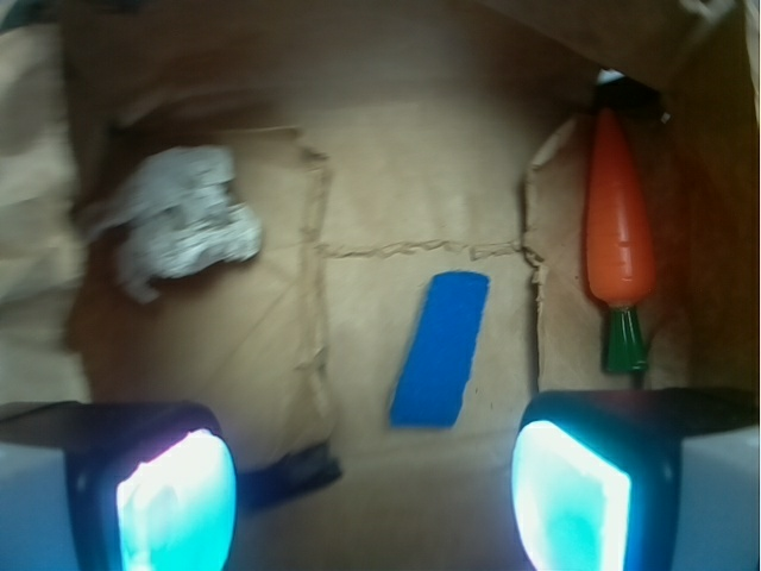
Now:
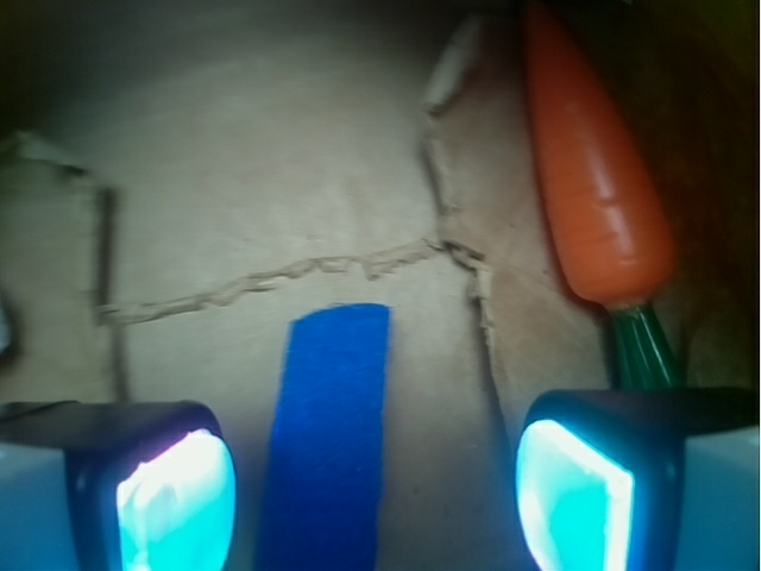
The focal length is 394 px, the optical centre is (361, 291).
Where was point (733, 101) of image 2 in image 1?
[708, 202]
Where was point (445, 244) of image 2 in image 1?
[522, 248]
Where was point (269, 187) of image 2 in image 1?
[422, 190]
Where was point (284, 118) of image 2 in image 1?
[438, 148]
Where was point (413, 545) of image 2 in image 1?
[469, 420]
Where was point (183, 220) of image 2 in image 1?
[368, 200]
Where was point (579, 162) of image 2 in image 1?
[612, 217]
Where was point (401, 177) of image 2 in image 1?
[502, 201]
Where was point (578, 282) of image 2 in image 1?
[595, 286]
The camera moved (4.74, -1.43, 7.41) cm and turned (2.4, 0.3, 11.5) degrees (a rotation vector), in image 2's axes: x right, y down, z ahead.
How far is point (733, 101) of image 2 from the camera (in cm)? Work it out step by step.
In image 1: (708, 202)
Lens distortion: too large to triangulate
Depth ≈ 8.4 cm
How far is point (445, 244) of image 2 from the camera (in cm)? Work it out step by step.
In image 1: (522, 248)
Lens distortion: small
With the camera's turn undone = (522, 248) rotated by (-2.4, -0.3, -11.5) degrees = (509, 234)
Parallax in x = 509 - 445 = 64 px
Pixels from centre = 509 - 361 = 148 px
Depth = (focal length × move right - pixels from centre × move ahead) / parallax = (394 × 4.74 - 148 × 7.41) / 64 = (1867.56 - 1096.68) / 64 = 770.88 / 64 = 12.0 cm
